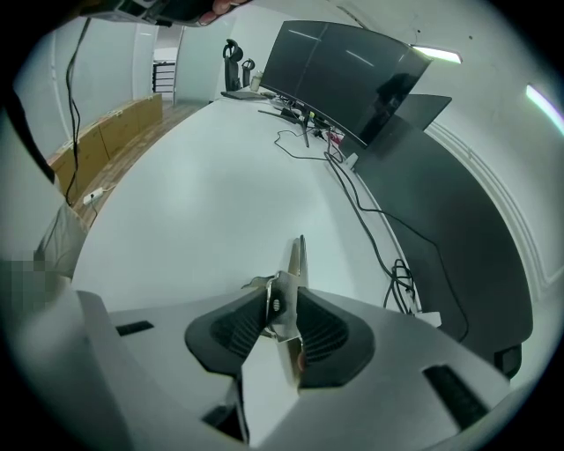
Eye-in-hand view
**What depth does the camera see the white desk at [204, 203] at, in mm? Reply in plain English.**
The camera sees the white desk at [204, 203] at a depth of 166 mm.

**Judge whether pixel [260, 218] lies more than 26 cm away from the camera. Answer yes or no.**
No

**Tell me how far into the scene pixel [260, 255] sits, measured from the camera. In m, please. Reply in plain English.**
The distance from the camera to pixel [260, 255] is 0.158 m.

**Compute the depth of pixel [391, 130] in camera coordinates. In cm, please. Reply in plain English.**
The estimated depth of pixel [391, 130] from the camera is 28.9 cm.

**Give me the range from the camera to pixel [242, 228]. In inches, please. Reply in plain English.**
Pixel [242, 228] appears at a camera distance of 6.6 in.

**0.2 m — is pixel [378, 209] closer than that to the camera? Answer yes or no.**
No

